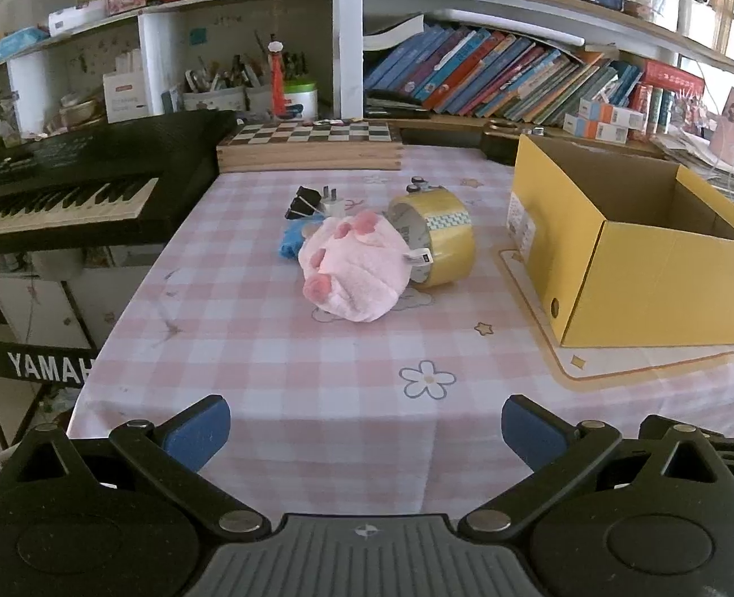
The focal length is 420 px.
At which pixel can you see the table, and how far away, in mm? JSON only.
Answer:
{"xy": [278, 375], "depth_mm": 300}

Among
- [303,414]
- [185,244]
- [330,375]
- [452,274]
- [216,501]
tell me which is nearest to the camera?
[216,501]

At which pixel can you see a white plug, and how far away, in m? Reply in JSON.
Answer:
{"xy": [332, 200], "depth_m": 0.468}

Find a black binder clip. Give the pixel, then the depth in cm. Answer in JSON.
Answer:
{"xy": [300, 202], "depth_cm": 46.0}

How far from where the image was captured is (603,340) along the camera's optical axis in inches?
12.58

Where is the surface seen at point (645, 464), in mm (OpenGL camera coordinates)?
(56, -33, -67)

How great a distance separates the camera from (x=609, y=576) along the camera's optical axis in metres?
0.042

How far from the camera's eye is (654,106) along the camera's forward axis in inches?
29.27

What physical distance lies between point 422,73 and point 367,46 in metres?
0.132

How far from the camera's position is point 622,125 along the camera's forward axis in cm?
73.7

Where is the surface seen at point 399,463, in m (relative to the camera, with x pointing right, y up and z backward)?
(0.024, -0.125, -0.303)

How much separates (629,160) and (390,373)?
401 mm

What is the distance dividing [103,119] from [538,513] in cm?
107.7

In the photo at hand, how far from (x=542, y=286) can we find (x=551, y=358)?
7.9 cm

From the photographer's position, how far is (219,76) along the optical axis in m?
0.772

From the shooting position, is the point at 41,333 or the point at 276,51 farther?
the point at 41,333

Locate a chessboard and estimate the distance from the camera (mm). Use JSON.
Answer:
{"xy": [312, 140], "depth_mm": 607}

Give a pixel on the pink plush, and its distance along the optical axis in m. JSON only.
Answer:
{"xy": [359, 271], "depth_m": 0.309}

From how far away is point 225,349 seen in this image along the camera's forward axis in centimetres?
31.8

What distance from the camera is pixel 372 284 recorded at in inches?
12.21

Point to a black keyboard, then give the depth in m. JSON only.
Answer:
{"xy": [41, 200], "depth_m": 0.545}

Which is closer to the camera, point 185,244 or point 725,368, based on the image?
point 725,368

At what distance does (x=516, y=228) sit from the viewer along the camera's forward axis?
442 millimetres
